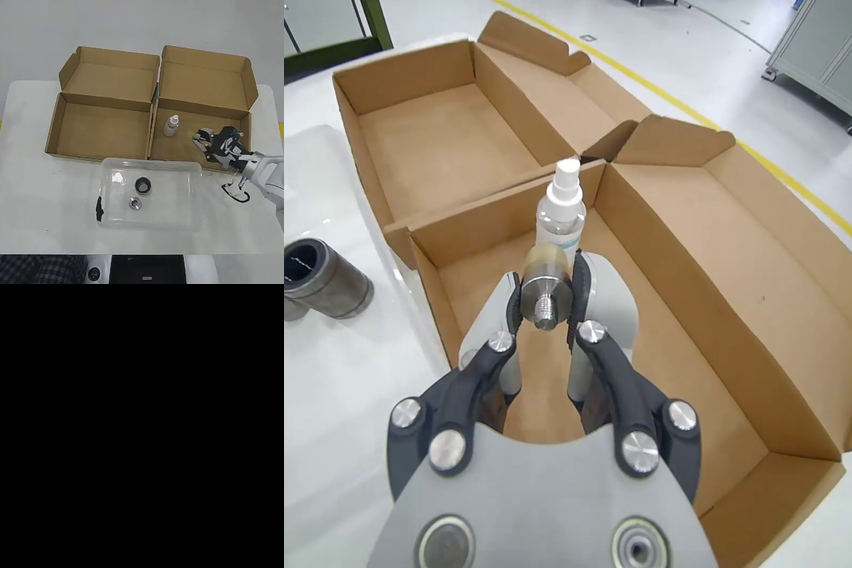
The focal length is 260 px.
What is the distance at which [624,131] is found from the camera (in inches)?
10.28

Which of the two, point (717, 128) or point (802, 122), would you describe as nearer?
point (717, 128)

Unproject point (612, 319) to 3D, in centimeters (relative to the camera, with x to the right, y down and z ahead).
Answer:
(1.7, 1.4, 10.2)

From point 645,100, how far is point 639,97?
4.8cm

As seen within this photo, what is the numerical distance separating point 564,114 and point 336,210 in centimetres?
30.7

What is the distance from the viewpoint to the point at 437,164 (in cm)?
33.2

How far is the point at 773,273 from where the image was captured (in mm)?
277

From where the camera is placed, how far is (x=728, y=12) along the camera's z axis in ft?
8.803

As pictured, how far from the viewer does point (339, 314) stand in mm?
230

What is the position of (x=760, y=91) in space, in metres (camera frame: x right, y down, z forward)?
(1.478, -1.468, 1.822)

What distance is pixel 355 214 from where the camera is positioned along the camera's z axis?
29.0 centimetres

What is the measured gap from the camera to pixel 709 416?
240mm

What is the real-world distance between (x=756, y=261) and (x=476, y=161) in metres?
0.366

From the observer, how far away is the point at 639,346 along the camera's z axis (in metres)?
0.260

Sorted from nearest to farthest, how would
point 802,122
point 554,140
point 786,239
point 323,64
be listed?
point 554,140 → point 786,239 → point 323,64 → point 802,122

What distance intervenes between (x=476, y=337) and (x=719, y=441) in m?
0.250

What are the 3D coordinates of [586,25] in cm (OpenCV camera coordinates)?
(16.2, -220.5, 199.3)

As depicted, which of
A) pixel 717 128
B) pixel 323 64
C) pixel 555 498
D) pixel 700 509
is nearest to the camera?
pixel 555 498

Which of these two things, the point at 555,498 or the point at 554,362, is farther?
the point at 554,362

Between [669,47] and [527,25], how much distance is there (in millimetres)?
2361

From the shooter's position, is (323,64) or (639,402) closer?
(639,402)

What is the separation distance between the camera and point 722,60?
1.991 meters

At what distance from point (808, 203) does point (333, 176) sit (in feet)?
6.193
